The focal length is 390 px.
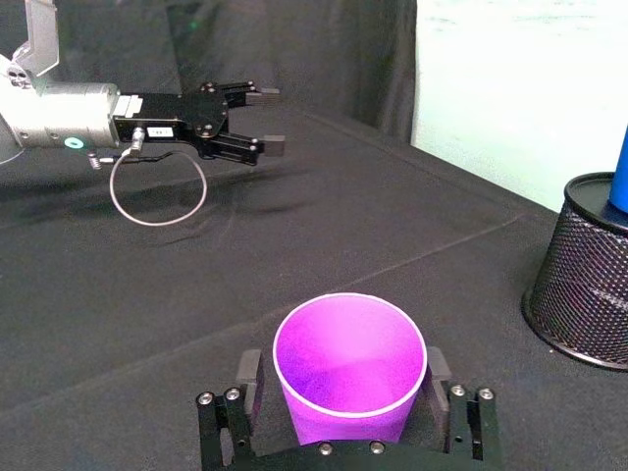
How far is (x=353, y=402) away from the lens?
17.9cm

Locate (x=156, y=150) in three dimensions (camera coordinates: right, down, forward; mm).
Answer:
(-229, -125, 564)

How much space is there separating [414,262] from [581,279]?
0.13 metres

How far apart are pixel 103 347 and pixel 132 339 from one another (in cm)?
1.9

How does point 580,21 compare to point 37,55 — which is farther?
point 580,21

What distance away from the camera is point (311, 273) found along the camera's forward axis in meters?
0.33

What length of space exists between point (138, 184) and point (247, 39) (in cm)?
41.7

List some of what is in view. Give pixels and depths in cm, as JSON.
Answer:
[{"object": "cup", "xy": [348, 368], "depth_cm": 17.6}]

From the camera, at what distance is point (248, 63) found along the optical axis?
2.512 ft

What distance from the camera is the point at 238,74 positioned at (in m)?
0.77

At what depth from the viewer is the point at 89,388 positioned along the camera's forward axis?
23.9 cm

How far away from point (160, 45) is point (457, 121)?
0.62 m

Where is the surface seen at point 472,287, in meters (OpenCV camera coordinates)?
(0.129, 0.042, 0.312)

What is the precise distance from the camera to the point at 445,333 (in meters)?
0.27

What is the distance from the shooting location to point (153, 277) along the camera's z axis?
33.1 centimetres

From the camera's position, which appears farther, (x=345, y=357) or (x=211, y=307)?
(x=211, y=307)

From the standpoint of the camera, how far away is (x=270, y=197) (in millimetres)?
451

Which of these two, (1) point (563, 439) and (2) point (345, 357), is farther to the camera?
(1) point (563, 439)
